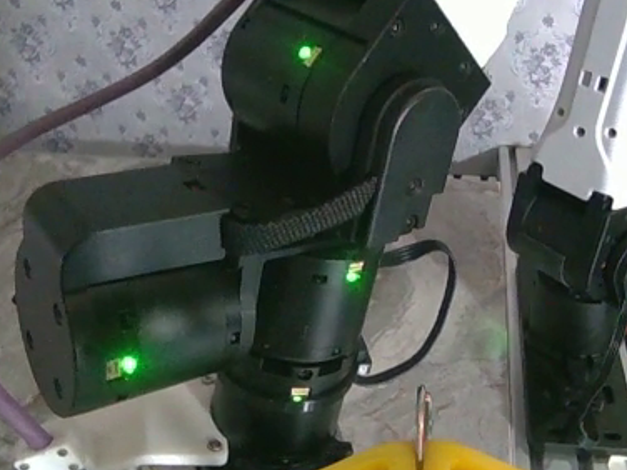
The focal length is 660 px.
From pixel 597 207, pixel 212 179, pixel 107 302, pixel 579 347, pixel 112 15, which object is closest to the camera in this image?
pixel 107 302

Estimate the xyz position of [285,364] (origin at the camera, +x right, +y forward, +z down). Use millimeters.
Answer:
(-10, 243, 47)

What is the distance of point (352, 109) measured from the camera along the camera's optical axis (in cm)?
19.7

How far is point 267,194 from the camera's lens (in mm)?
212

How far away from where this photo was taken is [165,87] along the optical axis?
792 mm

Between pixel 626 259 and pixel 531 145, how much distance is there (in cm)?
38.2

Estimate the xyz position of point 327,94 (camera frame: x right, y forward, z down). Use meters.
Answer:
(0.004, 0.196, -0.042)

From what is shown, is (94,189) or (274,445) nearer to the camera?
(94,189)

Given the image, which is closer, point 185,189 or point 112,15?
point 185,189

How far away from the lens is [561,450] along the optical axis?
39.5 cm

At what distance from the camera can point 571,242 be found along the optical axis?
371 millimetres

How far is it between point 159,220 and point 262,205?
31 mm

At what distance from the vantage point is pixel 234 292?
8.42 inches

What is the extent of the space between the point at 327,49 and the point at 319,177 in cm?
4.0

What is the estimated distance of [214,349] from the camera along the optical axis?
21.5 centimetres

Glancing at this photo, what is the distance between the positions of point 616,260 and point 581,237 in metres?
0.026

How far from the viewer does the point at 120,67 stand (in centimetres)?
78.7

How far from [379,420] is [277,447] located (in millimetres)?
184

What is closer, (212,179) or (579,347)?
(212,179)

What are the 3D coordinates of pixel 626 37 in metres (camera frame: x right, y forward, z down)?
(0.157, 0.310, -0.100)

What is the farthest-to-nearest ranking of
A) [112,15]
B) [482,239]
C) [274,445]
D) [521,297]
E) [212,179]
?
[112,15] > [482,239] > [521,297] > [274,445] > [212,179]

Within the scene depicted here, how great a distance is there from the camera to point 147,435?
265 mm

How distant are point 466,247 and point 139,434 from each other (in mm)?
383
